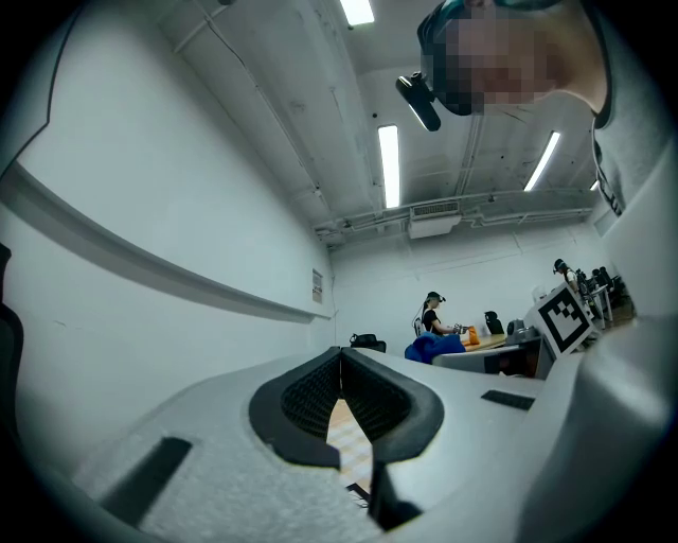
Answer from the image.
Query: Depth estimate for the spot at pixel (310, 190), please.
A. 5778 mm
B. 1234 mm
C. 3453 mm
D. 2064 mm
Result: D. 2064 mm
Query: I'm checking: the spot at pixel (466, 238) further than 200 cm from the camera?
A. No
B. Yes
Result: B. Yes
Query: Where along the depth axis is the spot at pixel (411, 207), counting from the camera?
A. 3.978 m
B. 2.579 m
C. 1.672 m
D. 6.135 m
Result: B. 2.579 m
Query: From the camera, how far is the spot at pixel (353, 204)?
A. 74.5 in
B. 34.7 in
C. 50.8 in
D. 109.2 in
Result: D. 109.2 in
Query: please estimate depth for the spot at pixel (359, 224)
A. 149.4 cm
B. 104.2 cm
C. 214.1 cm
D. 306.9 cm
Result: D. 306.9 cm
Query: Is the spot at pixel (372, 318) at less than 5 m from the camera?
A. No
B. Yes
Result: B. Yes
